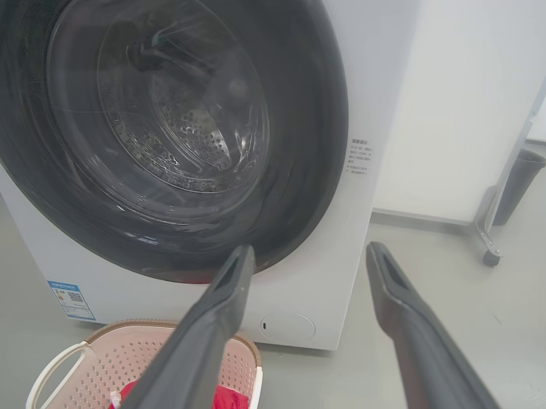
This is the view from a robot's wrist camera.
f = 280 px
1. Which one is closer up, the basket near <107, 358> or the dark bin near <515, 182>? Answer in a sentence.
Between the basket near <107, 358> and the dark bin near <515, 182>, the one that comes first in depth is the basket.
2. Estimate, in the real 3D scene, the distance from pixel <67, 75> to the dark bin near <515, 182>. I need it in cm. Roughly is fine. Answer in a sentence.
As the crow flies, pixel <67, 75> to the dark bin near <515, 182> is 126 centimeters.
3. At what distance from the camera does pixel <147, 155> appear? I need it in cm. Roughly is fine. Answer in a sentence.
Pixel <147, 155> is at a depth of 46 centimeters.
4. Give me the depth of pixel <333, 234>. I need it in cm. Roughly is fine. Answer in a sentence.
The picture puts pixel <333, 234> at a depth of 39 centimeters.
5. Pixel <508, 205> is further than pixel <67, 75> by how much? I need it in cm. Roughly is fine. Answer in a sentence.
In this image, pixel <508, 205> is behind pixel <67, 75> by roughly 58 centimeters.
